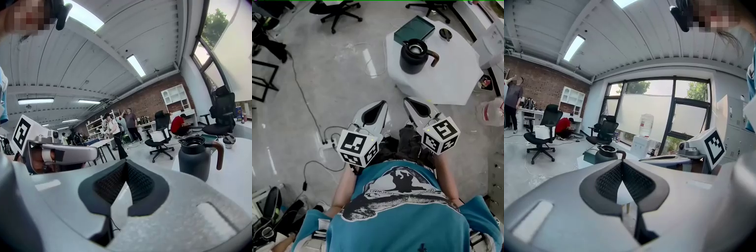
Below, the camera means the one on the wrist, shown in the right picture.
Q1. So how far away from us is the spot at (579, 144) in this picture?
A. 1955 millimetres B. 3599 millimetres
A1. A

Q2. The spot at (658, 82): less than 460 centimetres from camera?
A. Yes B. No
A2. A

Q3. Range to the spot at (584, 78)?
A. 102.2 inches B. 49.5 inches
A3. A

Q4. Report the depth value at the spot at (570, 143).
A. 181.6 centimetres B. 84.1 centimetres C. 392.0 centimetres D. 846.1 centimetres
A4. A

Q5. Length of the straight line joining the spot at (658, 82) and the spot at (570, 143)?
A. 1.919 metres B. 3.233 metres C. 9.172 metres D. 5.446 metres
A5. B

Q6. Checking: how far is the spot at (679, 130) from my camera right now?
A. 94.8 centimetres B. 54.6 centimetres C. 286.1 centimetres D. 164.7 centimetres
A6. D

